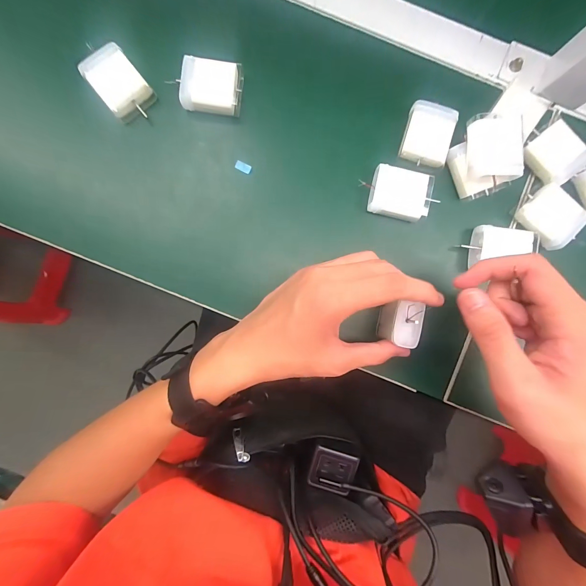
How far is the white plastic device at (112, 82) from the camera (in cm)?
26.1
